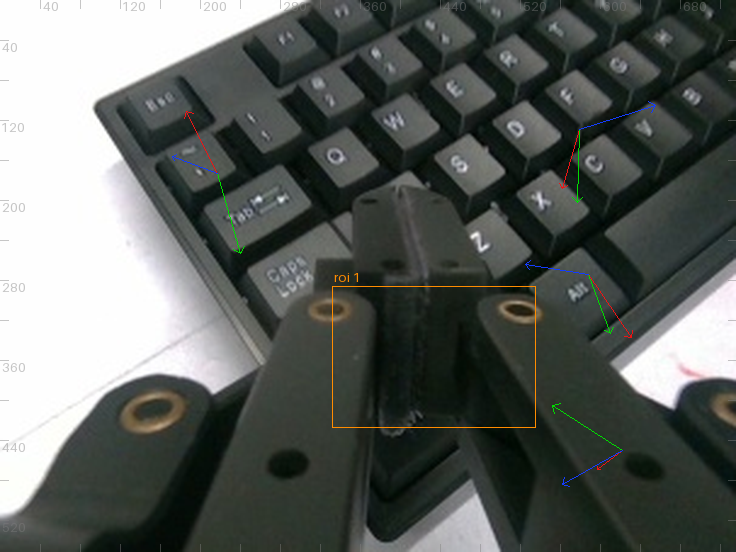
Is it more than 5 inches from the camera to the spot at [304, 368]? no
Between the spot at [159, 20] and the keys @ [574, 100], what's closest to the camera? Pretty sure it's the keys @ [574, 100].
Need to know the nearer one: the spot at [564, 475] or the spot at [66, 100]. The spot at [564, 475] is closer.
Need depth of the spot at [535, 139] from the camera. Somewhere near 5.2 inches.
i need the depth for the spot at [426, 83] Around 5.6 inches.
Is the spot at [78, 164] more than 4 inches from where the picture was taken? yes
